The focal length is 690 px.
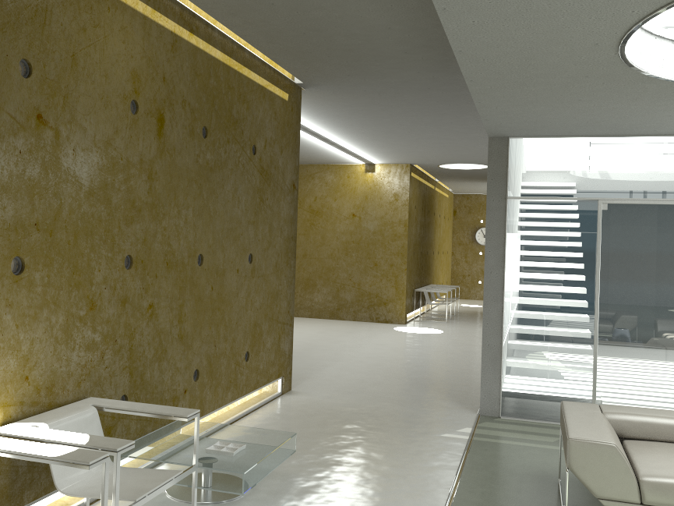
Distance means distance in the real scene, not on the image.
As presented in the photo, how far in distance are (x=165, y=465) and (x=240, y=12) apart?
3.22 meters

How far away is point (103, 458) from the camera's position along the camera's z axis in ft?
9.77

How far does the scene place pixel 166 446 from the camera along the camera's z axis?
4366mm

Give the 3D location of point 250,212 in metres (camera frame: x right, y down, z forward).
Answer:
(-0.79, -0.37, 6.29)

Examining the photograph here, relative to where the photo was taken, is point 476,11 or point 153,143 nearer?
point 476,11

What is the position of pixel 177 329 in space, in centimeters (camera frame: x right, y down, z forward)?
(-118, 56, 507)

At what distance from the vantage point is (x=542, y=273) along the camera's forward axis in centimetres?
662

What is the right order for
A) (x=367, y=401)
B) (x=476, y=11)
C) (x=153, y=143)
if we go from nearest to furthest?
(x=476, y=11) → (x=153, y=143) → (x=367, y=401)

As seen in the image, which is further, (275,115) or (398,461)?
(275,115)

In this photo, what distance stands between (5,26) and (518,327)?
5.10 meters

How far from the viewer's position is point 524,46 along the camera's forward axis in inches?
145

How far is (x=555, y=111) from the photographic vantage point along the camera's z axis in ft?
17.7

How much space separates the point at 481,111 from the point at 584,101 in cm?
80

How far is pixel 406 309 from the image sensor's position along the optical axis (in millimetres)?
14327

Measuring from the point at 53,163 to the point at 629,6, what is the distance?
295cm

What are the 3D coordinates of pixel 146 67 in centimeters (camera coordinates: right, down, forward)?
(-126, -123, 451)

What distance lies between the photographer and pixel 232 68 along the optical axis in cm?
580

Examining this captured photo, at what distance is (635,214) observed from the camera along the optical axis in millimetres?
6363

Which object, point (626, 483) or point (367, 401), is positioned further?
point (367, 401)

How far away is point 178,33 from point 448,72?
2.82 meters

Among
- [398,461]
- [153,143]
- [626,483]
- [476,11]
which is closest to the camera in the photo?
[476,11]

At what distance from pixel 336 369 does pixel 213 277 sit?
364 centimetres

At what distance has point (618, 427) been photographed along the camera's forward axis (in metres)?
4.56
